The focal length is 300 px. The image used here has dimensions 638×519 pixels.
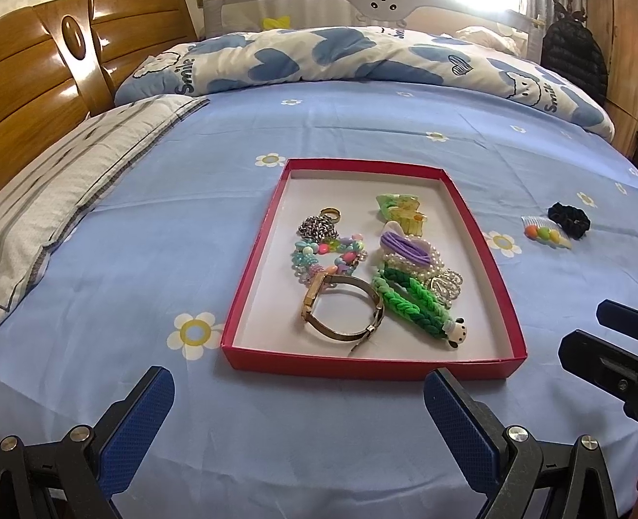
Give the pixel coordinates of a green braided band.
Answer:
(408,305)

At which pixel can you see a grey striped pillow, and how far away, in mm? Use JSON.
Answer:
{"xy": [50, 206], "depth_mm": 311}

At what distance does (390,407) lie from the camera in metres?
0.174

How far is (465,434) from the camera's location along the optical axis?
7.3 centimetres

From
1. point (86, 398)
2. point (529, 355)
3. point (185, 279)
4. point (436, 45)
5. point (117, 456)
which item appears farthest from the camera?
point (436, 45)

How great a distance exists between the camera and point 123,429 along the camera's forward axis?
61 millimetres

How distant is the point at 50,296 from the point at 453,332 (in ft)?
1.349

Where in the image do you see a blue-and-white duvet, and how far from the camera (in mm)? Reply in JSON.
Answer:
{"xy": [336, 55], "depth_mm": 775}

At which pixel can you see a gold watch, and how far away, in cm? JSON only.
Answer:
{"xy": [341, 311], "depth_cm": 23.4}

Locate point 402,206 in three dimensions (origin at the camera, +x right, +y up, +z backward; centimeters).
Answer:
(8.8, 5.7, -30.6)

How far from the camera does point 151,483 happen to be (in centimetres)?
12.9

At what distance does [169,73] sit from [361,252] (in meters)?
0.864

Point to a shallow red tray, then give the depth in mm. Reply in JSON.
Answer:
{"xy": [481, 251], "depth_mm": 261}

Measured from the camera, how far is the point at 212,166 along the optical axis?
0.435 metres

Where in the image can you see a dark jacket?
(575, 55)

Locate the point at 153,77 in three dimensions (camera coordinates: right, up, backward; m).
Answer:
(-0.495, 0.579, -0.699)

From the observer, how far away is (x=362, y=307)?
236mm

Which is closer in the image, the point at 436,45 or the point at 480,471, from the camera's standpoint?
the point at 480,471

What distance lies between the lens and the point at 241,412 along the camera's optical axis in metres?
0.171

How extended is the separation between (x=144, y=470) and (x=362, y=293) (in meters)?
0.217

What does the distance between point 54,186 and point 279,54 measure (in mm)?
724

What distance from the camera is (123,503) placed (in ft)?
0.374
